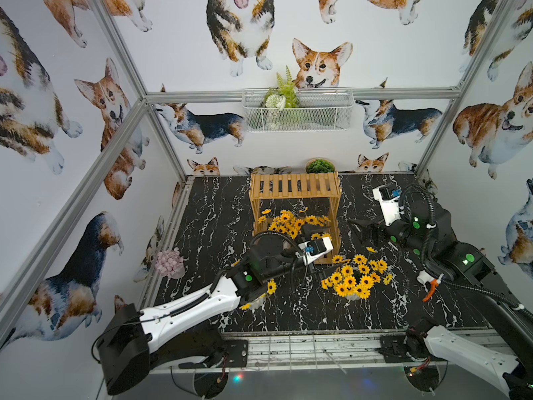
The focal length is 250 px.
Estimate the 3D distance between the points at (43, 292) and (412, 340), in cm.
89.4
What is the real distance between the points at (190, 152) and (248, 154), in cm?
26.3
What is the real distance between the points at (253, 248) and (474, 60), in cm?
97.6
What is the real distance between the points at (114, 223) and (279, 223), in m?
0.516
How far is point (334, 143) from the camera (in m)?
1.148
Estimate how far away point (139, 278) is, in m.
0.911
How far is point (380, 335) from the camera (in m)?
0.795
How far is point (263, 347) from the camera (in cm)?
76.9
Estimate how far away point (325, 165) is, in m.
1.114
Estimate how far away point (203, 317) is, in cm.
49.6
